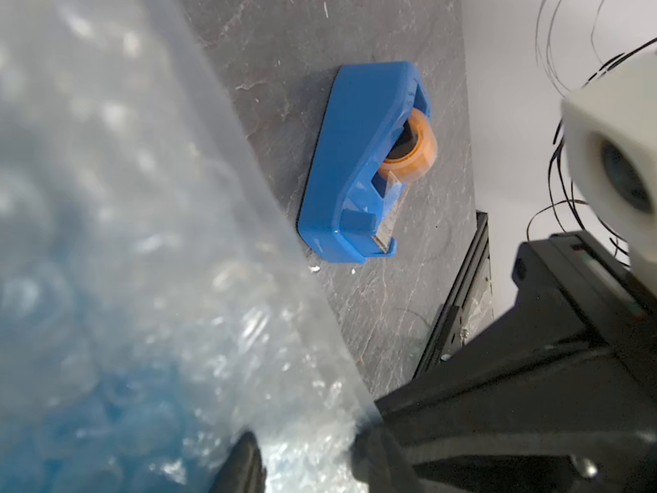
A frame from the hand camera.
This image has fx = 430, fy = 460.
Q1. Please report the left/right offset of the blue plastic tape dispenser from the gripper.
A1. Right by 2.7 centimetres.

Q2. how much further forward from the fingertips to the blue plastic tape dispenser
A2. 16.6 centimetres.

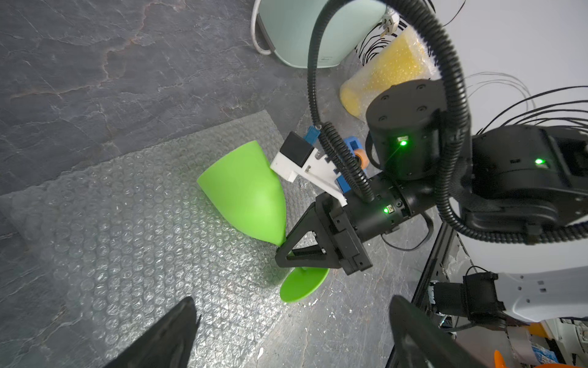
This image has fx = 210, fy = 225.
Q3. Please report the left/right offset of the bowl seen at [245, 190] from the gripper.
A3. Left by 4.6 centimetres.

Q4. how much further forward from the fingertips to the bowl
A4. 11.8 centimetres.

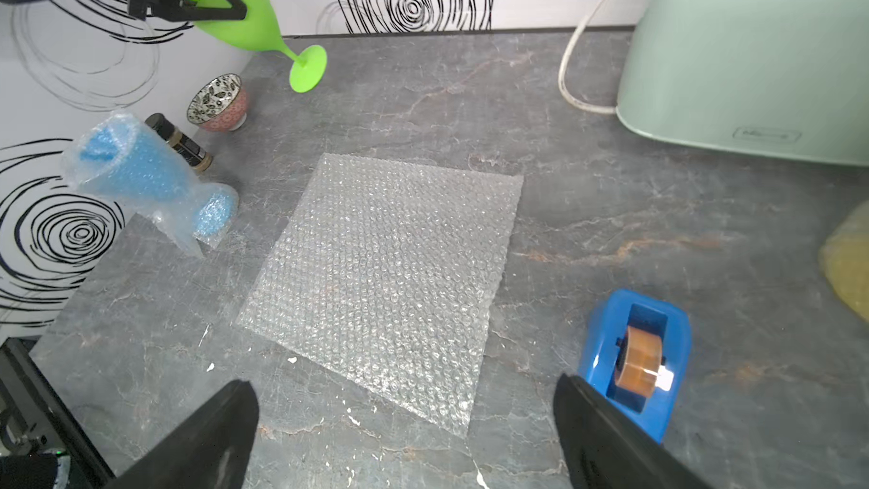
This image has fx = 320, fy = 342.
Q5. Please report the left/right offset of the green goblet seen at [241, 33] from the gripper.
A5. Left by 20.9 centimetres.

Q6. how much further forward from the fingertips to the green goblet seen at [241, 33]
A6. 38.6 centimetres.

